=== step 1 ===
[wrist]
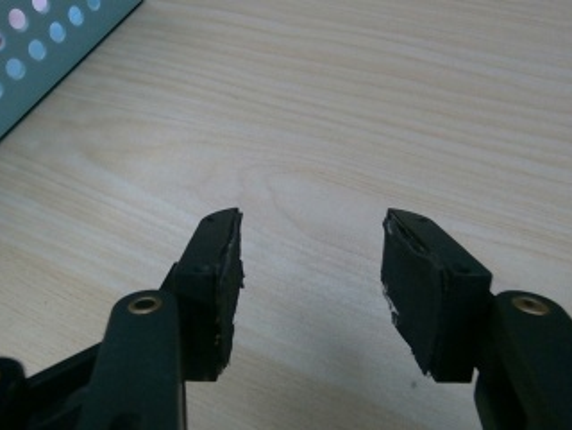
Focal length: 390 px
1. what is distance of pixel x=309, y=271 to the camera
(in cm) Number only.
14.8
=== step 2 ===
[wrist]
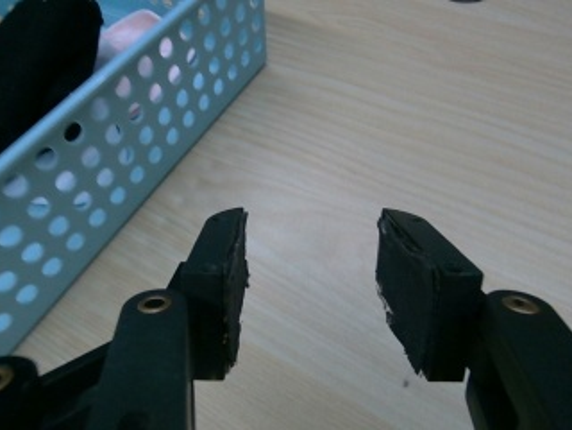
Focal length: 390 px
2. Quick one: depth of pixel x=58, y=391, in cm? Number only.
6.1
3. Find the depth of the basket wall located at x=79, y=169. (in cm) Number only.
16.5
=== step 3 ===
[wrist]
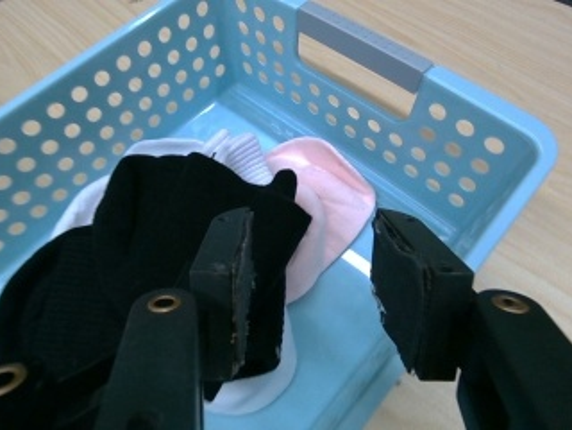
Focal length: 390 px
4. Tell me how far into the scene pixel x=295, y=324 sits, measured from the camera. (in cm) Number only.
20.9
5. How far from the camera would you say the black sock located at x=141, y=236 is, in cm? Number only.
19.4
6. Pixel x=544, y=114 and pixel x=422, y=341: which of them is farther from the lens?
pixel x=544, y=114
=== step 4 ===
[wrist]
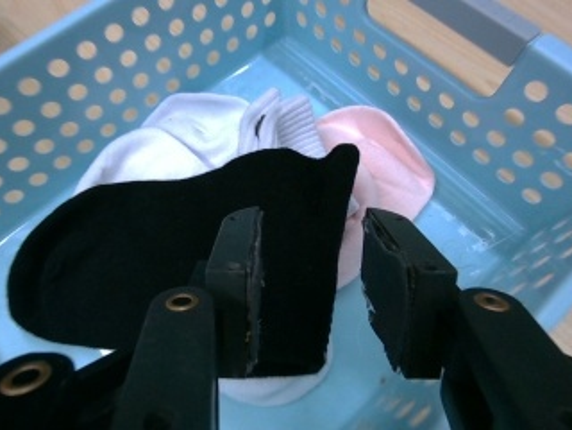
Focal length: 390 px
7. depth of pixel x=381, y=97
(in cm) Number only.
22.6
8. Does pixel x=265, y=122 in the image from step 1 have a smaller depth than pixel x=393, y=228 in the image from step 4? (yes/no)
No
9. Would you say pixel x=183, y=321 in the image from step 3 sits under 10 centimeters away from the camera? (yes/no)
Yes
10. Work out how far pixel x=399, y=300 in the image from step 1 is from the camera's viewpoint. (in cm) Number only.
8.9
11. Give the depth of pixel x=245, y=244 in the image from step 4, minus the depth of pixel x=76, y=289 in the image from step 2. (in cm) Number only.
-10.8
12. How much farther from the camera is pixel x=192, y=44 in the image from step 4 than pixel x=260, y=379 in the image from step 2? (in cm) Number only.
4.5
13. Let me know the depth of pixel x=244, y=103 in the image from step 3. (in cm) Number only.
28.3
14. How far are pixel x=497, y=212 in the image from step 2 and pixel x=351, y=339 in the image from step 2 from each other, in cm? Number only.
10.5
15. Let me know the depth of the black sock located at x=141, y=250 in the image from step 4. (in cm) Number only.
18.5
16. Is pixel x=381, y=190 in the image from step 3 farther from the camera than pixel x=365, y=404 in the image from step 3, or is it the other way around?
pixel x=381, y=190 in the image from step 3
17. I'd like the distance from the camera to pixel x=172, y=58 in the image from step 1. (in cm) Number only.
21.6
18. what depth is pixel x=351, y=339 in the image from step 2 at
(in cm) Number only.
17.6
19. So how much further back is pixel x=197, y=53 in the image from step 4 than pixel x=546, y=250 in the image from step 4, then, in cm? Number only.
6.6
